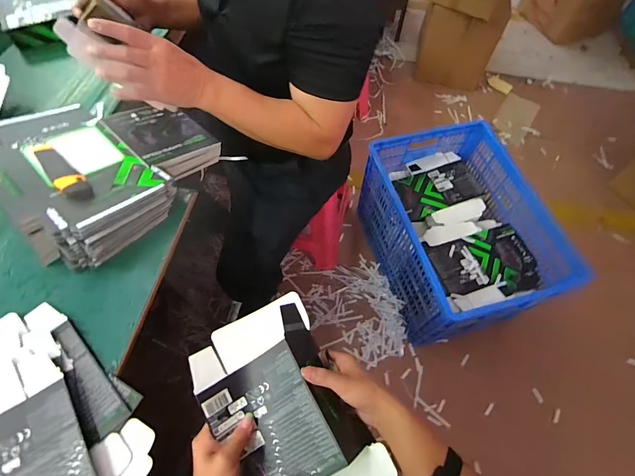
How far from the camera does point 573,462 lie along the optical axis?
149.5 centimetres

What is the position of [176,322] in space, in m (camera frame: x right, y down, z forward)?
(-0.506, 0.303, 1.218)

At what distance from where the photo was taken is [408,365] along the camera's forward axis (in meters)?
1.243

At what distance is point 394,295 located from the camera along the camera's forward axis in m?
1.339

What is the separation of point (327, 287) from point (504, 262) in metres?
0.649

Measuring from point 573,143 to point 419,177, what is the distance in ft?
3.584

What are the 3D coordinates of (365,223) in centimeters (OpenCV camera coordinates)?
(21.0, -6.2, 148.2)

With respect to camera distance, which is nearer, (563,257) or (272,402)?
(272,402)

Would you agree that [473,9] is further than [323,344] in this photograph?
Yes

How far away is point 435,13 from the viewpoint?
1.816 metres

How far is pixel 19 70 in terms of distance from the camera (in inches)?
33.41

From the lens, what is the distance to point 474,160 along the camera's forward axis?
1358 mm

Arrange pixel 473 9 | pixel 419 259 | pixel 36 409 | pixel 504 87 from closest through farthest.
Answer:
pixel 36 409 < pixel 419 259 < pixel 473 9 < pixel 504 87

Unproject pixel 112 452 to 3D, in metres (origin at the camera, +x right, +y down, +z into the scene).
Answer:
(-0.272, 0.285, 0.449)

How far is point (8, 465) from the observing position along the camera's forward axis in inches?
16.70

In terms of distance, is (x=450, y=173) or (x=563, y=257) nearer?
(x=563, y=257)

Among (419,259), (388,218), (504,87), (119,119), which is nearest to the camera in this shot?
(119,119)

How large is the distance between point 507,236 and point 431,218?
274mm

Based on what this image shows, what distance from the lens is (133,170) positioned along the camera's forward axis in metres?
0.601

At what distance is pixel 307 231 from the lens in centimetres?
117.2

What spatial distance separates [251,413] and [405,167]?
114.1 centimetres

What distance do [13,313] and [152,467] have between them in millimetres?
325

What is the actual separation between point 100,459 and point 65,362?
0.471 feet
